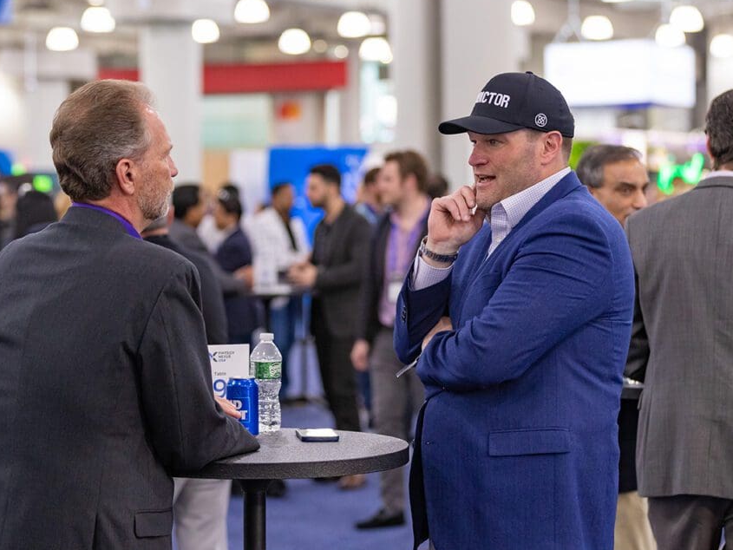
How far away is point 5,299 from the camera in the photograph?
231 centimetres

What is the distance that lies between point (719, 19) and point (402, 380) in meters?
17.7

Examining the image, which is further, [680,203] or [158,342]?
[680,203]

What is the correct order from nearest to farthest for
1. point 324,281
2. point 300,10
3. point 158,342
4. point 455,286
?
1. point 158,342
2. point 455,286
3. point 324,281
4. point 300,10

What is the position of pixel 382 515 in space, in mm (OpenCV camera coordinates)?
(72, 1109, 6059)

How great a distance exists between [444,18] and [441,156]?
2.97 feet

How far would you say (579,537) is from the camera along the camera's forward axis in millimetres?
2475

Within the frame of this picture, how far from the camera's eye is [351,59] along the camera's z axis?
78.3 feet

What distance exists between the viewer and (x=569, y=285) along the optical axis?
2438 mm

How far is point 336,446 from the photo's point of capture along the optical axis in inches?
108

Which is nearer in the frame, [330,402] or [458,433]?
[458,433]

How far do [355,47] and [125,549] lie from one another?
21881 millimetres

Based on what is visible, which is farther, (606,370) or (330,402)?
(330,402)

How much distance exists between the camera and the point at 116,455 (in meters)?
2.20

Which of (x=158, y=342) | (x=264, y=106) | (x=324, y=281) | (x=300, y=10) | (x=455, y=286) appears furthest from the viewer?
(x=264, y=106)

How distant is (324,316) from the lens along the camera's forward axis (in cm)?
738

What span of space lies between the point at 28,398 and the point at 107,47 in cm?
2478

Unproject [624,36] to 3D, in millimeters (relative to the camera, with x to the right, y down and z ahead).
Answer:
(4566, -4220, 23256)

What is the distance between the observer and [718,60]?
2098 cm

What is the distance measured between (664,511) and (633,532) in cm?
78

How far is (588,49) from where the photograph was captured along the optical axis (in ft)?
48.1

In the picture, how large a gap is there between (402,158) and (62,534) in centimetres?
373

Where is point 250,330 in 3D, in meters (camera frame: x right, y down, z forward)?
(-0.67, 0.32, 7.53)
